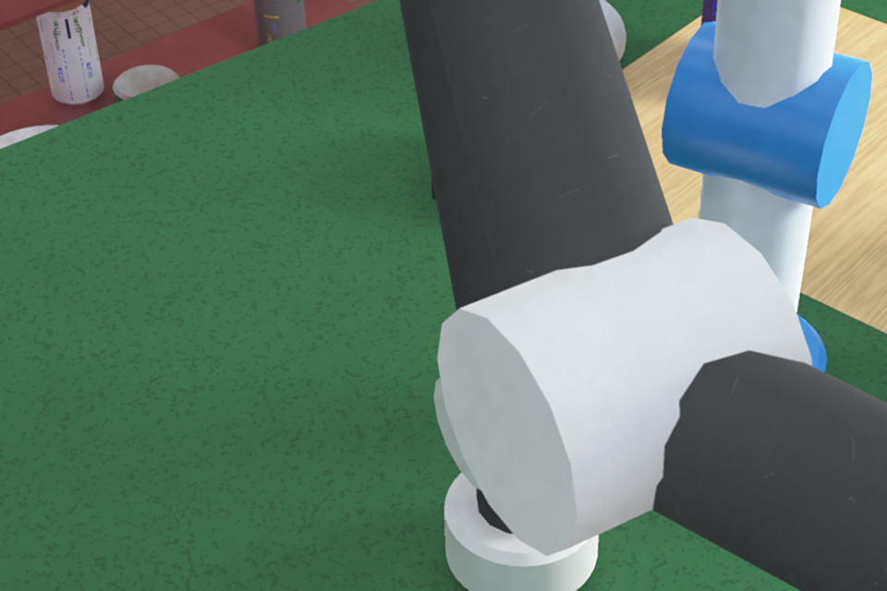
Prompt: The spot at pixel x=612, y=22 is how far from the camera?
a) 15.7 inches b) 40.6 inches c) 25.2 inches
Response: b

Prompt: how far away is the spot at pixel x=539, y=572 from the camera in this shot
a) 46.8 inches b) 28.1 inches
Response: b

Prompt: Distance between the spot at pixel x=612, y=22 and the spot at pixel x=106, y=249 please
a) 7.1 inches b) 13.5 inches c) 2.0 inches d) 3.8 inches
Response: b

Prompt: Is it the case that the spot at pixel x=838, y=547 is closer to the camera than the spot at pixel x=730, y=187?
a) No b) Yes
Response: b

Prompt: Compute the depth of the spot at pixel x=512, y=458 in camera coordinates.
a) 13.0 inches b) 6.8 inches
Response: a

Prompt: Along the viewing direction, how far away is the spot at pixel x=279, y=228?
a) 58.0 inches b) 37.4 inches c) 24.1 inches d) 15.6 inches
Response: b

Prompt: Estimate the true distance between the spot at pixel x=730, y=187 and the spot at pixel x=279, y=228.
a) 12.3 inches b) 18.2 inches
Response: a

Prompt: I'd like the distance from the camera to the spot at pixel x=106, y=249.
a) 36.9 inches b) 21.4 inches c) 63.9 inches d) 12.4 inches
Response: a

